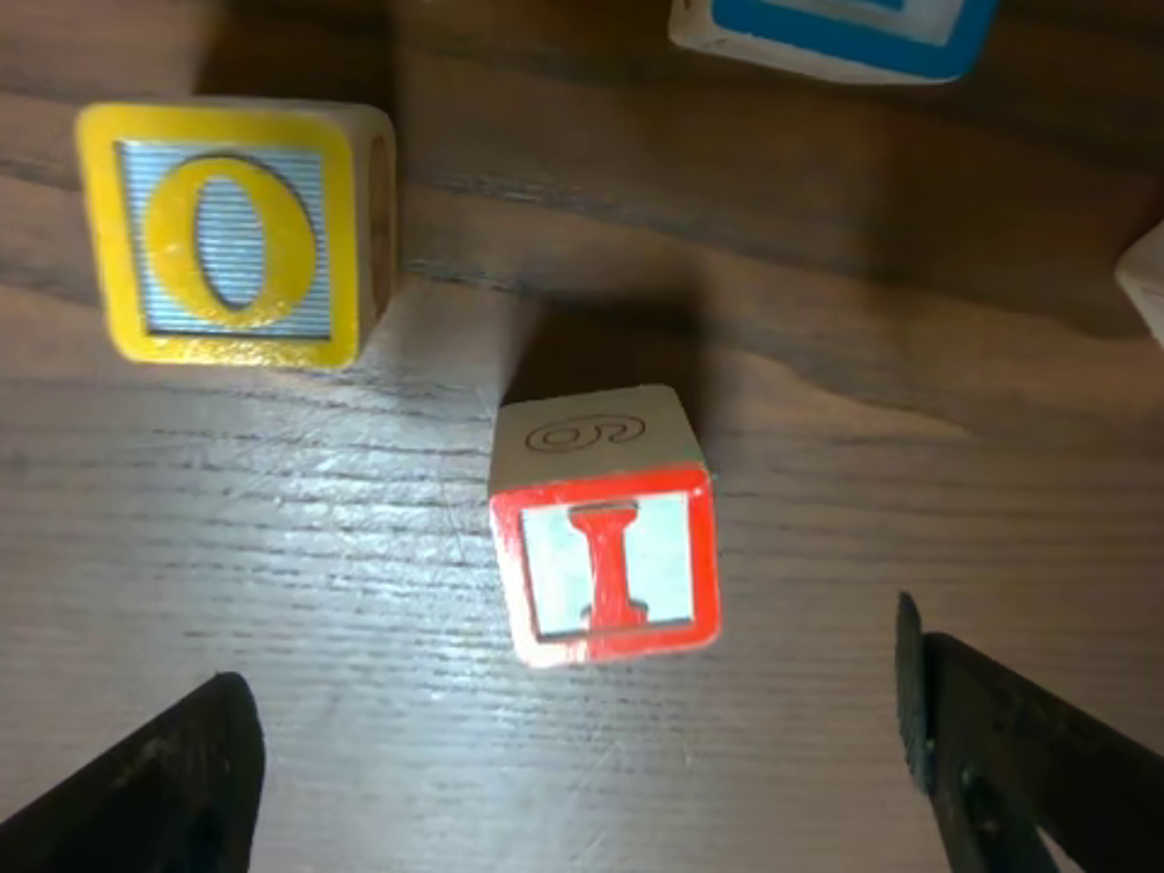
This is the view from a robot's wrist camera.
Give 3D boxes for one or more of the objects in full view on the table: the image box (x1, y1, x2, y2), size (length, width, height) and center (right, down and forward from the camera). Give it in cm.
- wooden block: [78, 99, 395, 369], [3.1, 3.0, 3.1], [-4.0, -2.9, 10.2] cm
- wooden block: [490, 386, 720, 667], [3.1, 2.9, 3.1], [0.3, 1.2, 12.3] cm

